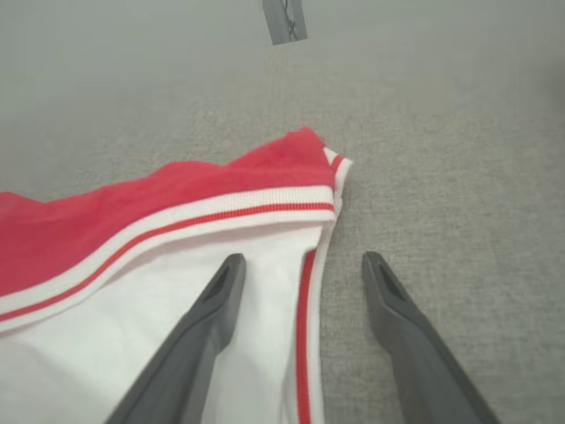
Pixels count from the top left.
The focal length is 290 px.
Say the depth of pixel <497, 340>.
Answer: 7.7 cm
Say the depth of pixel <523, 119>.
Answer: 13.0 cm
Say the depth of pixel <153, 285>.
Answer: 10.8 cm
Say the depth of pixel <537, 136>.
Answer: 12.1 cm
